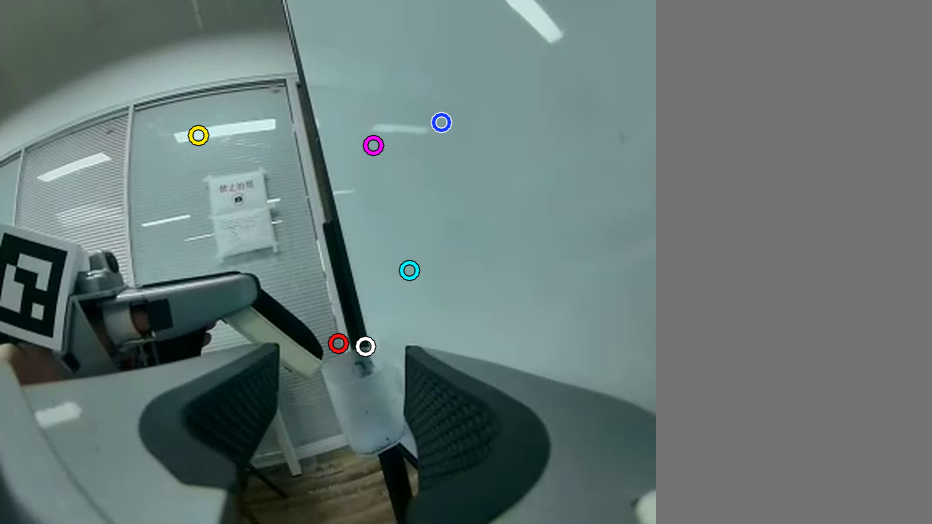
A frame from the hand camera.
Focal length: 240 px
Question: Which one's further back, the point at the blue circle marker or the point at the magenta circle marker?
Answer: the point at the magenta circle marker

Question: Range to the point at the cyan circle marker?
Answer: 19.3 cm

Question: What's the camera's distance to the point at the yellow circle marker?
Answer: 121.6 cm

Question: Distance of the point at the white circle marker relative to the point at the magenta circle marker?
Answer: 23.9 cm

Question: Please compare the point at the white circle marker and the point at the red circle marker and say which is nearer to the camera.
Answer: the point at the white circle marker

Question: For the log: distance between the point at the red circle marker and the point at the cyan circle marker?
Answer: 120.7 cm

